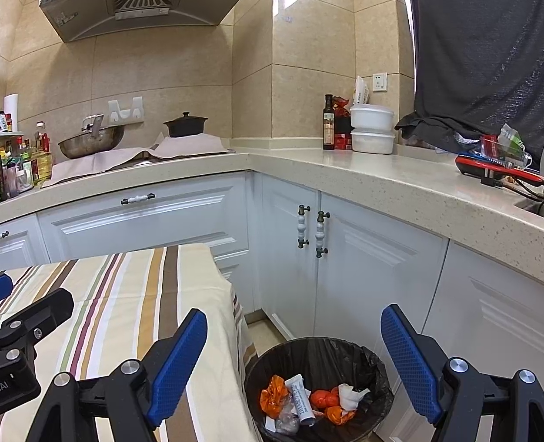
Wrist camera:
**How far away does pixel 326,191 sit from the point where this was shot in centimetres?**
56.4

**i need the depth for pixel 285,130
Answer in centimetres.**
104.5

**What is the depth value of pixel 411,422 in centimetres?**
42.2

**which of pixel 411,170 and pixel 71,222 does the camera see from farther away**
pixel 71,222

